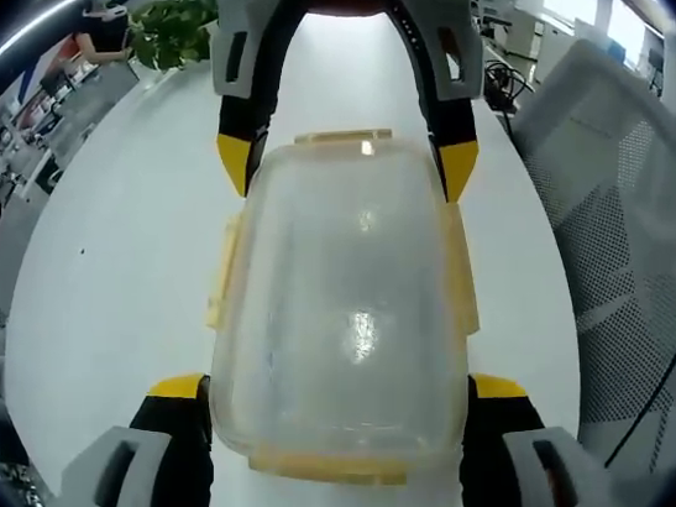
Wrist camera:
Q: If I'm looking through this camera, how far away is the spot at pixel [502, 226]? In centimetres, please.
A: The camera is 18.6cm from the spot at pixel [502, 226].
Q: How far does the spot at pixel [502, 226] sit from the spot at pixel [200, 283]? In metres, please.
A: ~0.261m
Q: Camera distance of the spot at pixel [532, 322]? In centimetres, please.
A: 14.8cm or so.
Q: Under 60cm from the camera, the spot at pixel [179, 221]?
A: yes
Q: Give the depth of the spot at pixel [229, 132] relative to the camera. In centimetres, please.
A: 11.8cm, roughly.
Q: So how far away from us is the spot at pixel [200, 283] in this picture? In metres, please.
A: The spot at pixel [200, 283] sits about 0.207m away.
